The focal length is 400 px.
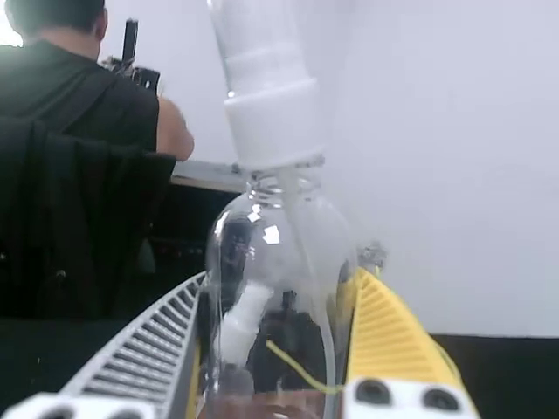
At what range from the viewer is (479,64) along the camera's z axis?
880mm

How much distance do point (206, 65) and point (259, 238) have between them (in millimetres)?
1851

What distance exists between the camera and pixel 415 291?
0.96 metres

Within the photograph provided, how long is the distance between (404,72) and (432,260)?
53.8cm

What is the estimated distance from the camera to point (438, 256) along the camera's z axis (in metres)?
0.91

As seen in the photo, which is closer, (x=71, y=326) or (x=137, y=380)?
(x=137, y=380)

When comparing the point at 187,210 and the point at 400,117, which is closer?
the point at 400,117

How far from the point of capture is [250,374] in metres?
0.11

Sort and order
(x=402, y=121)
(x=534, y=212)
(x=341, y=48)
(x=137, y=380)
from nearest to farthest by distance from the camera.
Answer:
1. (x=137, y=380)
2. (x=534, y=212)
3. (x=402, y=121)
4. (x=341, y=48)

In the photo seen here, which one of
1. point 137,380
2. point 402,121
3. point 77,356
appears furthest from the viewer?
point 402,121

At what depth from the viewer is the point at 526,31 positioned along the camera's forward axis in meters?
0.77

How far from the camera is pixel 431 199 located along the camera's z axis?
3.125 ft

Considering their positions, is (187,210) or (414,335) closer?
(414,335)

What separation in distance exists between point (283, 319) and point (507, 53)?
917mm

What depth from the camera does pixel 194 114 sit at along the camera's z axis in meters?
1.85

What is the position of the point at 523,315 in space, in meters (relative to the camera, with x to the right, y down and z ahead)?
(0.448, 0.195, 0.701)

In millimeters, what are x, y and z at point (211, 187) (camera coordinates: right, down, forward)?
(-230, -71, 1577)

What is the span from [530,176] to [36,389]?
0.80 m

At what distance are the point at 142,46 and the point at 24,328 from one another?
5.462 ft

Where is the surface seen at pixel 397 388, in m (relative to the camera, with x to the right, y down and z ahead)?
(0.024, 0.035, 0.075)

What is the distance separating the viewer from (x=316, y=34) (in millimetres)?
1641

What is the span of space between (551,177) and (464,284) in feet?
0.88

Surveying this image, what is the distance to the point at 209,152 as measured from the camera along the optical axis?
73.99 inches
